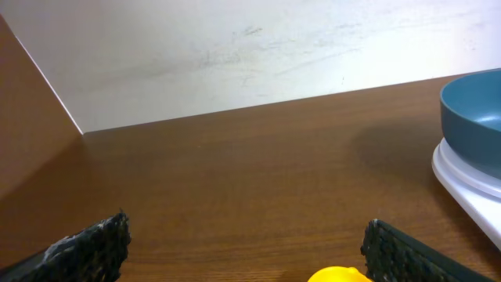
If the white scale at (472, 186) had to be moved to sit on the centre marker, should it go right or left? left
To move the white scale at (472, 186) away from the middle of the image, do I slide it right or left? right
